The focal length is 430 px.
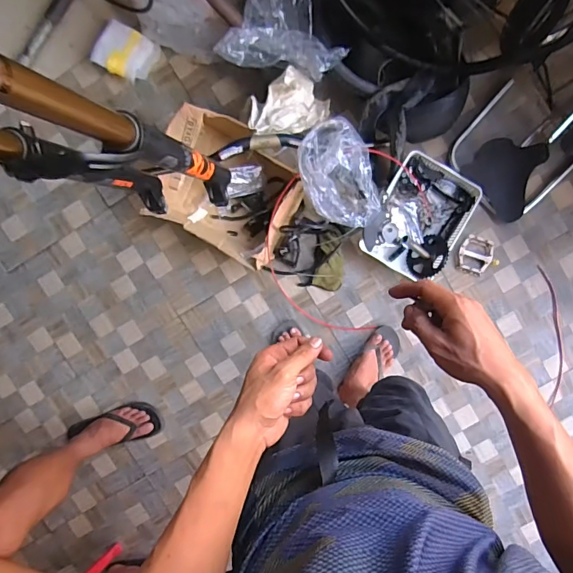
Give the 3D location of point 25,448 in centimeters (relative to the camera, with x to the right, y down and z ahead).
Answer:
(-86.5, 55.9, 154.0)

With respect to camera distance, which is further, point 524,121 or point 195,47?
point 195,47

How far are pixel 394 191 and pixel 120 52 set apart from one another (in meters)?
0.896

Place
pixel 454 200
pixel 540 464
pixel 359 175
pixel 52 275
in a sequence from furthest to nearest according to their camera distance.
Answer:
pixel 52 275 > pixel 454 200 > pixel 359 175 > pixel 540 464

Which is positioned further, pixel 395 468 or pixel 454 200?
pixel 454 200

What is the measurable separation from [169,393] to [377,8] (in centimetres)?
129.7

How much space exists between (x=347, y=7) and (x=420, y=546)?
4.183 feet

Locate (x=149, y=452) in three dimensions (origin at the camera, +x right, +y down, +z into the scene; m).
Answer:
(-0.448, 0.566, 1.466)

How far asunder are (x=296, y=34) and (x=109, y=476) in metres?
1.475

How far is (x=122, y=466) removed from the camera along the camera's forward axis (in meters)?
1.488

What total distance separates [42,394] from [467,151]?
5.212 feet

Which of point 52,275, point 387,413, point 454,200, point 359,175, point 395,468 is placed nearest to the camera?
point 395,468

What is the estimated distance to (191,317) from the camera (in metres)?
1.436

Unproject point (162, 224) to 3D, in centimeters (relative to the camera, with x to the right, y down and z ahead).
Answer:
(-37.2, -18.6, 143.3)

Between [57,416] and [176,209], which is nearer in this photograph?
[176,209]

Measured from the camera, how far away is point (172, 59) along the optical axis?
1.412 m

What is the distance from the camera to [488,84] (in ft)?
4.162

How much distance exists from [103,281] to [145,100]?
57.7 centimetres

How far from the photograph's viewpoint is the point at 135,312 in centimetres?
146.8

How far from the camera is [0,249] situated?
152.8 cm

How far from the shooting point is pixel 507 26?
3.368 ft

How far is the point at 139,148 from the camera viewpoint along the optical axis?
612 mm

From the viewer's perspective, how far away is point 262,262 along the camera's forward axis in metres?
1.297
